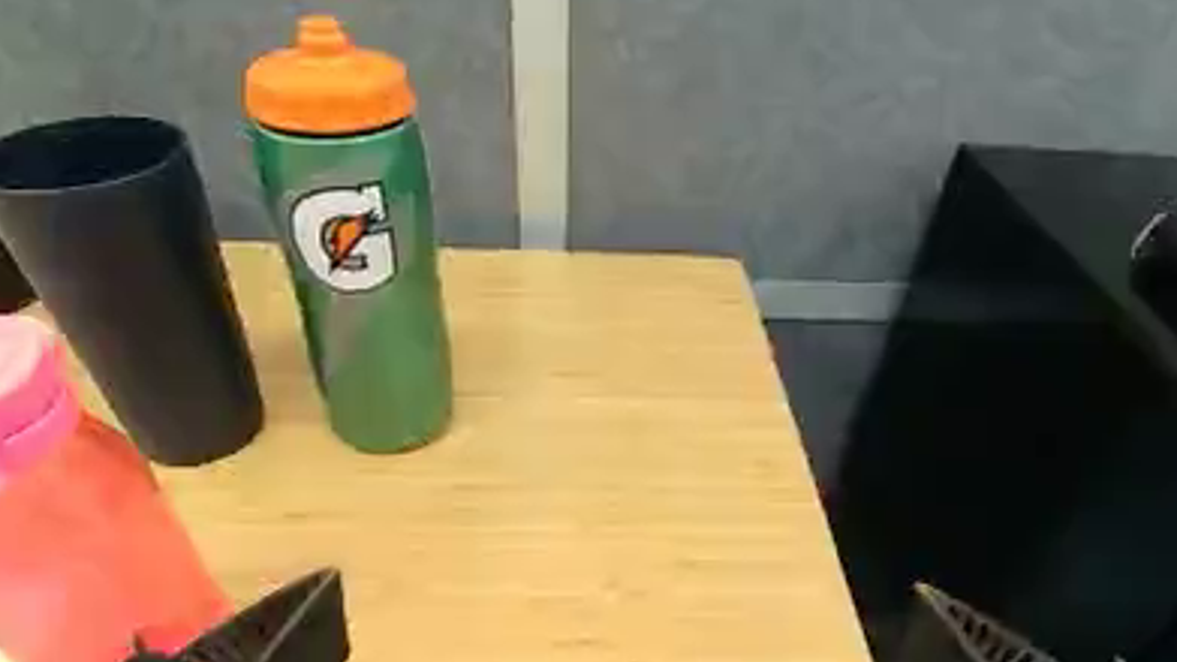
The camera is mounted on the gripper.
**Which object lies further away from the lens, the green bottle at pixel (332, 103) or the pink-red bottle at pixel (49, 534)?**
The green bottle.

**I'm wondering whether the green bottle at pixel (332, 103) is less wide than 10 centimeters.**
Yes.

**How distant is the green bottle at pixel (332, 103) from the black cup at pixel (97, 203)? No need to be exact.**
Around 11 centimeters.

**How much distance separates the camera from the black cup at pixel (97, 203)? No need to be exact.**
Around 31 centimeters.

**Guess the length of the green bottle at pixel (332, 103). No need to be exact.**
Around 23 centimeters.

